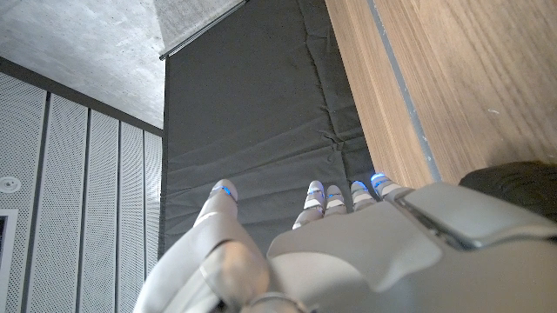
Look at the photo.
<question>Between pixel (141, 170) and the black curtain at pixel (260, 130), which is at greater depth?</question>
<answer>Pixel (141, 170).</answer>
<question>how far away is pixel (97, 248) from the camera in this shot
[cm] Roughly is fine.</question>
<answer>About 119 centimeters.</answer>
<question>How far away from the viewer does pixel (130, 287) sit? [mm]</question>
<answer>About 1329 millimeters.</answer>
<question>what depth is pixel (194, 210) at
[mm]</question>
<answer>About 778 millimeters.</answer>
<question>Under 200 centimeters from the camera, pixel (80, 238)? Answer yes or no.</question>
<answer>Yes.</answer>
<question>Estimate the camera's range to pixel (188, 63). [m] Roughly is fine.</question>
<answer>About 1.00 meters.</answer>
